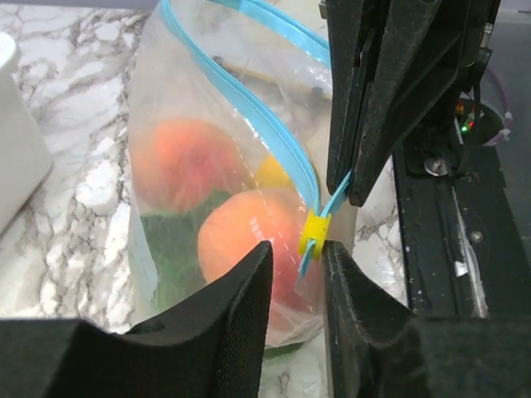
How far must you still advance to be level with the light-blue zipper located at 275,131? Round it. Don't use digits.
Four centimetres.
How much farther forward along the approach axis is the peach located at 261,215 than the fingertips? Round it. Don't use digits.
Two centimetres.
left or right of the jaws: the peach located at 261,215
Left.
